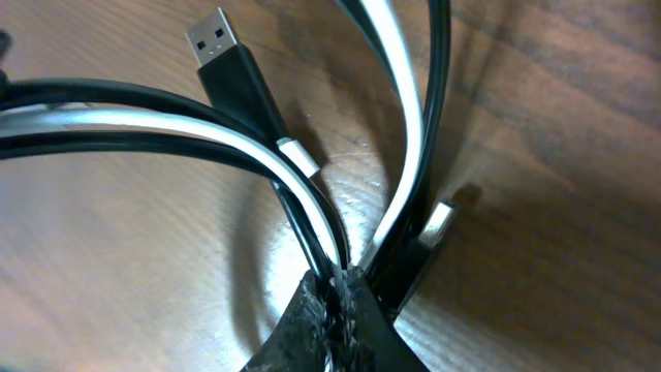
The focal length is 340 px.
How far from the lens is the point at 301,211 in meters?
0.093

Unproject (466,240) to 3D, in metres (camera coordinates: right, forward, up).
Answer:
(0.041, 0.099, -0.016)

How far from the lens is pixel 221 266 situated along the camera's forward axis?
13.5cm

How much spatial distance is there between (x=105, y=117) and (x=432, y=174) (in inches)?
3.33

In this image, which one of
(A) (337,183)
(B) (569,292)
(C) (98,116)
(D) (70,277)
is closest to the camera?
(C) (98,116)

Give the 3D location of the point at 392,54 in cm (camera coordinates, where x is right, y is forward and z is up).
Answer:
(1.5, 7.5, 2.9)

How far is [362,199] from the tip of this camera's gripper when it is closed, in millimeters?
36

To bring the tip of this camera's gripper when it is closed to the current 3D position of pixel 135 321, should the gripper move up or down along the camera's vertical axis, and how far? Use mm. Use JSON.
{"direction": "down", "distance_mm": 29}

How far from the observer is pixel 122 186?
15.8 cm

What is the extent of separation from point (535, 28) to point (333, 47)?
60mm

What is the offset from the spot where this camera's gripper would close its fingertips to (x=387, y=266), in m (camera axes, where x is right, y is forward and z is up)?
(0.018, 0.001, 0.011)

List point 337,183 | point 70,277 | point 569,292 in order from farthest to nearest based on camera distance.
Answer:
point 70,277
point 337,183
point 569,292

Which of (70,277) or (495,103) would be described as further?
(70,277)

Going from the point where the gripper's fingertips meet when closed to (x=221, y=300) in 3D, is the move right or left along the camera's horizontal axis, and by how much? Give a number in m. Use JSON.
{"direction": "left", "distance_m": 0.043}

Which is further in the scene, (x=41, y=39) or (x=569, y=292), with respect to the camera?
(x=41, y=39)

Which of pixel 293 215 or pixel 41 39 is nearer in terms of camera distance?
pixel 293 215

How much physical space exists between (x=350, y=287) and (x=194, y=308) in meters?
0.088

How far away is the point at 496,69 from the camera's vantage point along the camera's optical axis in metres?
0.095

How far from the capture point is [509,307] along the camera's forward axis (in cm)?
9.4

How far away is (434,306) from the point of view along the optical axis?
102 millimetres

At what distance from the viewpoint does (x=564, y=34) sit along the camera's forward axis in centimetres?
8.9

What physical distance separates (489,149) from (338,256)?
0.053 metres

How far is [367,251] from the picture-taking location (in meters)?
0.098

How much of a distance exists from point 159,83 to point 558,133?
152mm

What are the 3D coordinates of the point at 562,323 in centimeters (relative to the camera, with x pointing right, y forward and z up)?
(6.3, 8.9, -3.7)

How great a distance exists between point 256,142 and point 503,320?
84mm

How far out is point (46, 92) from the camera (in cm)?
6.2
